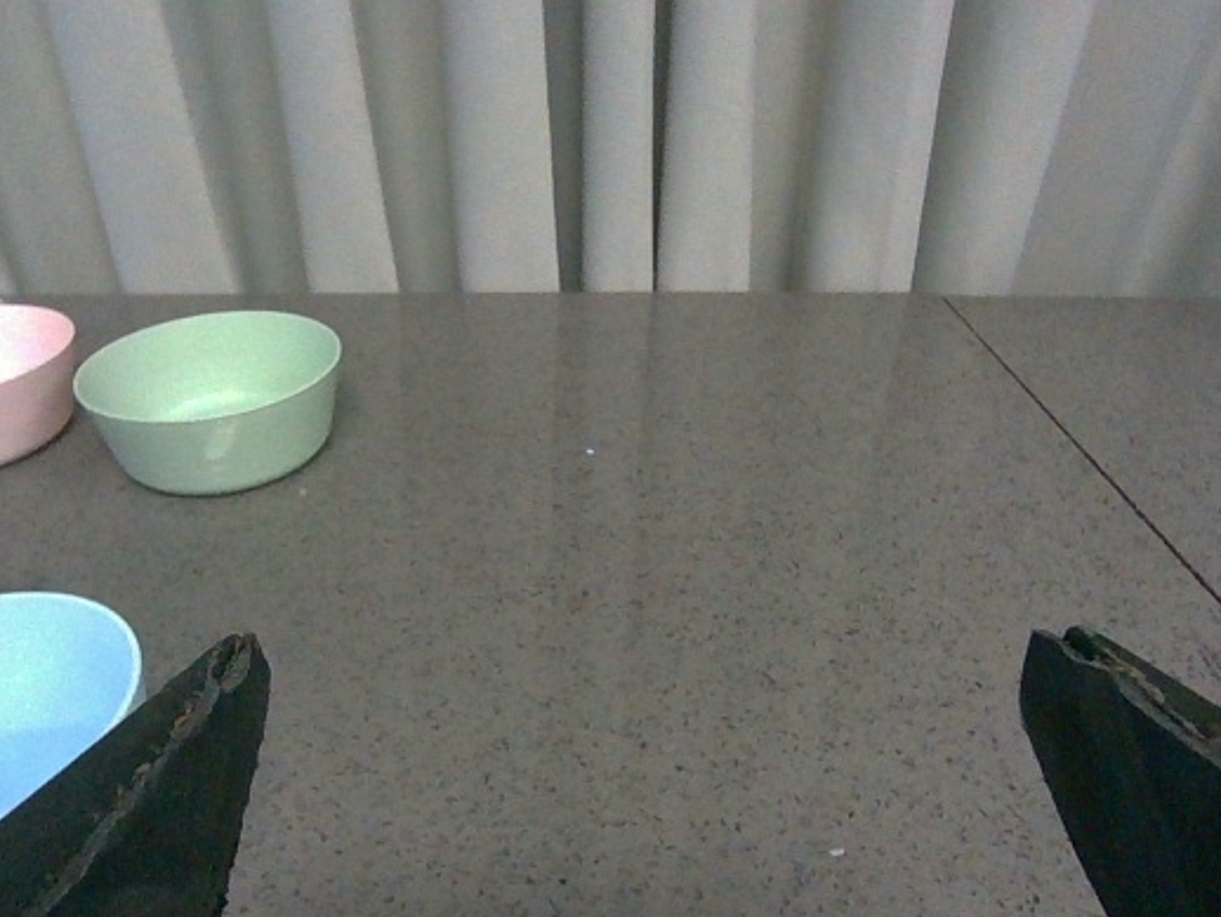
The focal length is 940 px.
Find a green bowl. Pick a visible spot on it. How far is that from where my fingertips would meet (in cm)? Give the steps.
Where the fingertips would meet: at (617, 653), depth ≈ 10.0 cm
Green bowl: at (177, 437), depth ≈ 38.4 cm
Ahead = object depth - fingertip depth = 38.4 - 10.0 = 28.4 cm
Right of the fingertips ≈ -15.8 cm
Down from the fingertips ≈ -2.5 cm
Straight-line distance = sqrt(ahead^2 + right^2 + down^2) = sqrt(28.4^2 + (-15.8)^2 + (-2.5)^2) = 32.6 cm
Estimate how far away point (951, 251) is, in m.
0.631
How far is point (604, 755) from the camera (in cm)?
28.5
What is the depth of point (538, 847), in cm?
25.8
